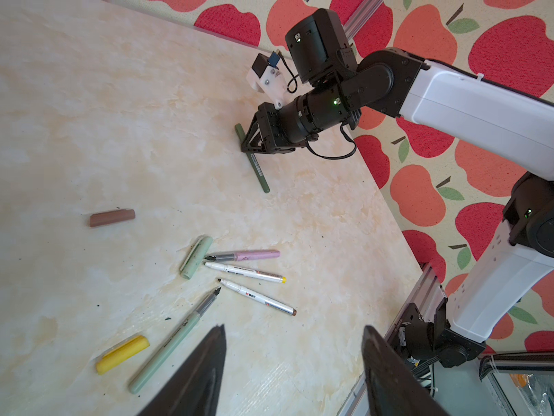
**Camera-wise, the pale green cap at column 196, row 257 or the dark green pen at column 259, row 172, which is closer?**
pale green cap

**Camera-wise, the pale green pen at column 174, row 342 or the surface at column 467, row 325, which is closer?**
pale green pen at column 174, row 342

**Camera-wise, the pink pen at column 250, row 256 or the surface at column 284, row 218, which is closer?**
pink pen at column 250, row 256

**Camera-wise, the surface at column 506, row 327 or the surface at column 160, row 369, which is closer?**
surface at column 160, row 369

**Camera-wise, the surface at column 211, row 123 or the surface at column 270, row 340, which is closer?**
surface at column 270, row 340

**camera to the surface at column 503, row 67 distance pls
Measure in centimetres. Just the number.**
49.8

